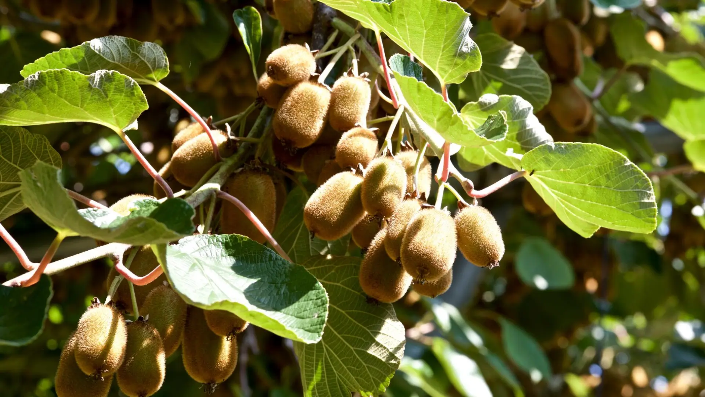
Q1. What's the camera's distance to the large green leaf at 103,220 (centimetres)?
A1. Estimated at 72 cm.

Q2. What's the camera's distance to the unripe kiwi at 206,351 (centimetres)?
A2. Estimated at 79 cm.

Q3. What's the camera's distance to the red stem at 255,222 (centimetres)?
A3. Estimated at 82 cm.

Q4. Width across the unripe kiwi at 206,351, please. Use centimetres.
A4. My estimate is 4 cm.

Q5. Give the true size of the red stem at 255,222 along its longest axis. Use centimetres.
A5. 8 cm.

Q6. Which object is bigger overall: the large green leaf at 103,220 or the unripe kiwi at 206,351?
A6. The large green leaf is the bigger object.

